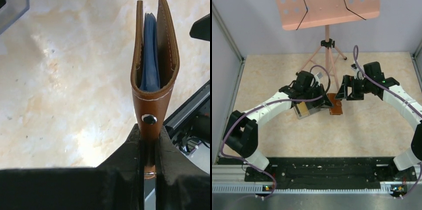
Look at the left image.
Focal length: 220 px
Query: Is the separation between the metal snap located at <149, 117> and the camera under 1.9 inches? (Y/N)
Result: N
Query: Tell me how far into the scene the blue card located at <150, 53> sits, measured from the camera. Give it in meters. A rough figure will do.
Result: ~0.10 meters
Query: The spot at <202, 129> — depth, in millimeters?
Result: ~480 millimeters
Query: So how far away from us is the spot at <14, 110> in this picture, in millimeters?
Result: ~248 millimeters
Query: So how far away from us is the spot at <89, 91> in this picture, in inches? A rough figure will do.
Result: ~12 inches
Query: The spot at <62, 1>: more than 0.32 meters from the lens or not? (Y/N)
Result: N
